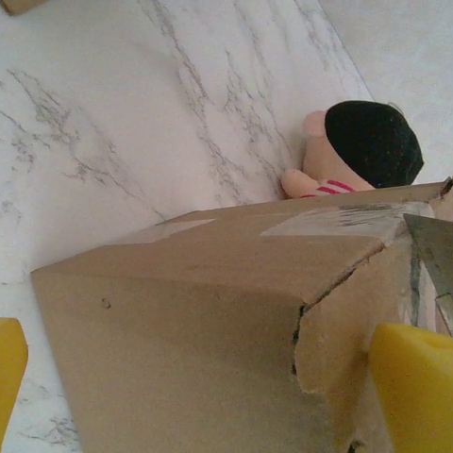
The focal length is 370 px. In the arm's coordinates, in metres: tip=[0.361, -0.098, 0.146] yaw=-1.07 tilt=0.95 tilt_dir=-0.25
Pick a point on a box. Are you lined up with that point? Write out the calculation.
Box: at (211, 330)
Spot straight below the gripper: (20, 301)
Gap right in the picture ≈ 0.008 m
Gap up in the picture ≈ 0.002 m
Picture right, in the arm's axes = (cos(yaw), sin(yaw)) = (cos(-1.07), sin(-1.07)) = (0.480, -0.877)
Picture up, in the arm's axes = (-sin(yaw), cos(yaw)) = (0.877, 0.480)
Move = gap right × picture right + gap up × picture up = 0.008 × (0.480, -0.877) + 0.002 × (0.877, 0.480) = (0.006, -0.006) m
Goal = tip + move = (0.361, -0.098) + (0.006, -0.006) = (0.367, -0.104) m
Length of the move = √(0.006² + (-0.006)²) = 0.008 m
Lined up (within 0.02 m)? 0.008 < 0.02, so yes
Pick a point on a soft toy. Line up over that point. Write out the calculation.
Soft toy: at (362, 145)
Spot straight below the gripper: (20, 301)
Gap right in the picture ≈ 0.253 m
Gap up in the picture ≈ 0.127 m
Picture right, in the arm's axes = (cos(yaw), sin(yaw)) = (cos(-1.07), sin(-1.07)) = (0.480, -0.877)
Picture up, in the arm's axes = (-sin(yaw), cos(yaw)) = (0.877, 0.480)
Move = gap right × picture right + gap up × picture up = 0.253 × (0.480, -0.877) + 0.127 × (0.877, 0.480) = (0.233, -0.161) m
Goal = tip + move = (0.361, -0.098) + (0.233, -0.161) = (0.594, -0.259) m
Length of the move = √(0.233² + (-0.161)²) = 0.283 m
Lined up already (within 0.02 m)? 0.283 ≥ 0.02, so no
